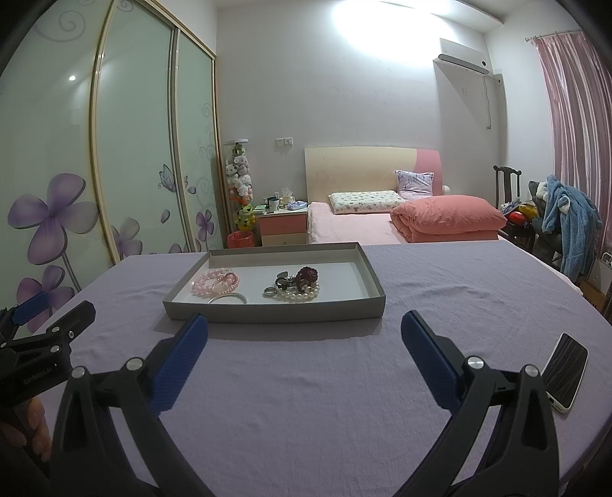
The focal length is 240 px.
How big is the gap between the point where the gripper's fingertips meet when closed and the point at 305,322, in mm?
182

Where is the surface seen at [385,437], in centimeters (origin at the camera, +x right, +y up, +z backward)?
(6.7, -15.8, -14.2)

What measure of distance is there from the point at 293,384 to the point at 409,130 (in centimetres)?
251.9

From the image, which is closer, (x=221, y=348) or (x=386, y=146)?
(x=221, y=348)

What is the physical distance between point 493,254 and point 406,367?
421mm

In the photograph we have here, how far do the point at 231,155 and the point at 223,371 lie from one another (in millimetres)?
2200

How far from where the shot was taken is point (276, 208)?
2.120 m

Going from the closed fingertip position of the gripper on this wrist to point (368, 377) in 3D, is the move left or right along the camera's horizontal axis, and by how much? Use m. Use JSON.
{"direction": "right", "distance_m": 0.064}

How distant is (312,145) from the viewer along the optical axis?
84.10 inches

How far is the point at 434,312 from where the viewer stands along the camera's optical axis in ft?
0.942

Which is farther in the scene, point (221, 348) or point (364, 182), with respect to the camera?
point (364, 182)

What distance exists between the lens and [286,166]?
2.212 m

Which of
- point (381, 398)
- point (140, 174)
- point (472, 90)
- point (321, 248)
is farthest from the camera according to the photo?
point (472, 90)

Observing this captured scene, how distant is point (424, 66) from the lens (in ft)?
5.695

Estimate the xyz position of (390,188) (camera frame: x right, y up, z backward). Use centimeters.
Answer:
(84.5, 60.4, -217.7)

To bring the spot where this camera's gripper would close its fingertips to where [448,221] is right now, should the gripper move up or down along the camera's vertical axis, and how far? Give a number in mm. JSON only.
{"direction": "up", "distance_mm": 190}

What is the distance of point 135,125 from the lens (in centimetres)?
90.4

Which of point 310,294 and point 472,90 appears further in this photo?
point 472,90

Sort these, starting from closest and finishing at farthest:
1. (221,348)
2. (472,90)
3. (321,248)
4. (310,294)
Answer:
(221,348), (310,294), (321,248), (472,90)

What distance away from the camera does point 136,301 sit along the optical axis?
1.155ft

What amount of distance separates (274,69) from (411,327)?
101.13 inches

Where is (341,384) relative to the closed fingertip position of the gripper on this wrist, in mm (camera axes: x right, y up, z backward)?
(35, -98, -76)

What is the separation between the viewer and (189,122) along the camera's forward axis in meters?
1.509

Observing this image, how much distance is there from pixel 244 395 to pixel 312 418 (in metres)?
0.072

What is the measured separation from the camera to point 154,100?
103.0 cm

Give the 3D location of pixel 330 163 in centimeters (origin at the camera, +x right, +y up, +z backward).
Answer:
(23.6, 82.5, -213.4)

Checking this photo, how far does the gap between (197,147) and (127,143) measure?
0.868 metres
